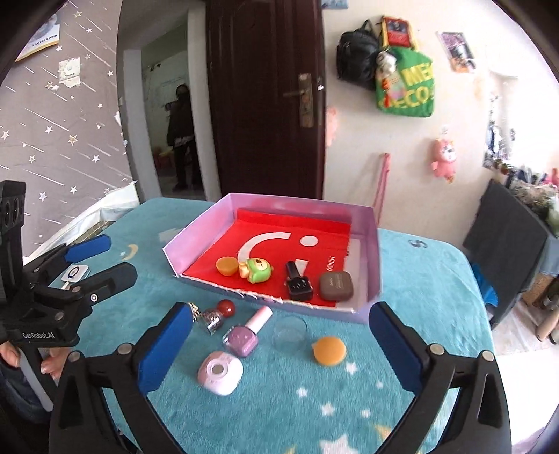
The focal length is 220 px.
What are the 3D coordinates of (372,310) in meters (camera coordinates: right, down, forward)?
(0.049, 0.036, 0.103)

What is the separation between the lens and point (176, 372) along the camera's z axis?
20.6 centimetres

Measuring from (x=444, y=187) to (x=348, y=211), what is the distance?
110.9 centimetres

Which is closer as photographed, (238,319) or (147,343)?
(147,343)

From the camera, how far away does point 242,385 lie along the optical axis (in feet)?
0.654

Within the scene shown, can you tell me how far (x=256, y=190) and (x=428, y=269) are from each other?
112.7 cm

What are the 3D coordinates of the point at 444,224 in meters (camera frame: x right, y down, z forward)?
(1.115, -0.125, 1.134)

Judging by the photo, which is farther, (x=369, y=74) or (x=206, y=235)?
(x=369, y=74)

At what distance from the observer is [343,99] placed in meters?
0.973

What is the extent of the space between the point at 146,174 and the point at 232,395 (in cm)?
248.2

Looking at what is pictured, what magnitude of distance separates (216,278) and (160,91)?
500.8 cm

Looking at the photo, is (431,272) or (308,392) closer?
(308,392)

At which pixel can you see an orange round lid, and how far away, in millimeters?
[329,350], 217 millimeters

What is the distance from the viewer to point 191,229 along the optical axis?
0.361 metres

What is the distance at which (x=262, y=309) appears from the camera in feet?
0.893

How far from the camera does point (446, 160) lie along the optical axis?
85.1 centimetres

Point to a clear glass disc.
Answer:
[289,331]

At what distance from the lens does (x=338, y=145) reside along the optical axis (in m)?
1.146

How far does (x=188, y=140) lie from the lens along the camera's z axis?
7.761 feet
